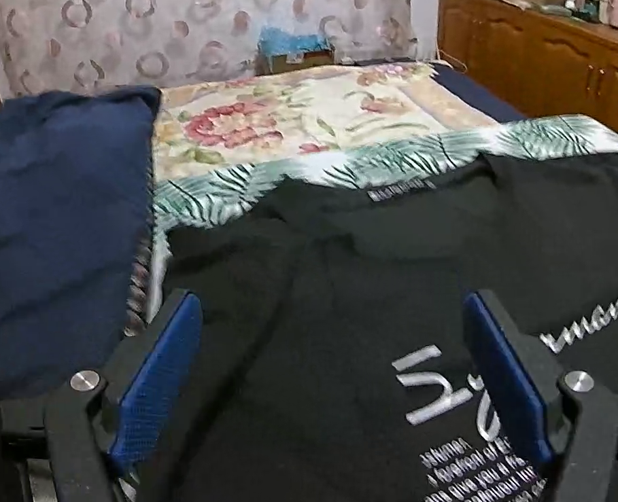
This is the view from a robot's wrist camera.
> Camera distance of the surface at (408, 240)?
28 cm.
> Camera distance of the surface at (190, 221)?
32 cm.
> Camera distance of the surface at (298, 329)?
23 cm.
> Camera distance of the surface at (387, 55)?
199 cm.
